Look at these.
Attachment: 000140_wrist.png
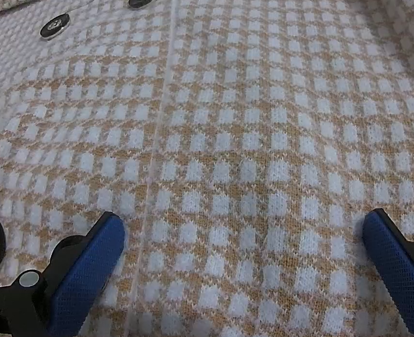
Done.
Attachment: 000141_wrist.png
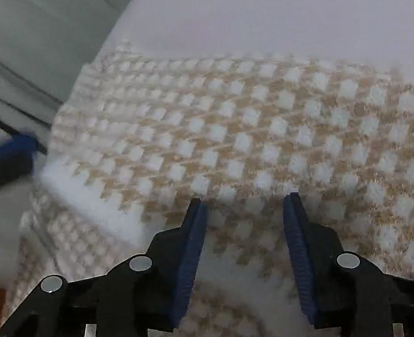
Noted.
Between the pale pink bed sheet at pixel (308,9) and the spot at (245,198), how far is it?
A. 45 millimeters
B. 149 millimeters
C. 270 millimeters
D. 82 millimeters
B
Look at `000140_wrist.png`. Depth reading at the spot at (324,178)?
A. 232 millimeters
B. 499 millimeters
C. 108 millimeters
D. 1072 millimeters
C
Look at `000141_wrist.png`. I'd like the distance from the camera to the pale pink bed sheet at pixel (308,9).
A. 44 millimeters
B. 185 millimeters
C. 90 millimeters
B
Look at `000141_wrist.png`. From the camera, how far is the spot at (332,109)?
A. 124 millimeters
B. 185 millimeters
A
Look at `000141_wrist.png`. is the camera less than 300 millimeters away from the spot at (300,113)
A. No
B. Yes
B
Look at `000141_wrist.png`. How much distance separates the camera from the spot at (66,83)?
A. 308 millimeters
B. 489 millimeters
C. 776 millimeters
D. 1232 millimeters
D
